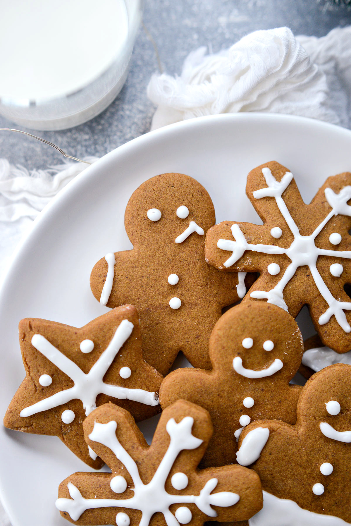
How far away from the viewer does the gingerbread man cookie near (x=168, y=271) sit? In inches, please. 9.2 inches
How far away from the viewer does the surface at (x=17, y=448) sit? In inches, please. 9.0 inches
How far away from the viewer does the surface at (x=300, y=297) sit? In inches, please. 9.1 inches
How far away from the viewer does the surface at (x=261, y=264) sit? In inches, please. 9.1 inches
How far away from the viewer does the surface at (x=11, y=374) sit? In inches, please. 9.2 inches
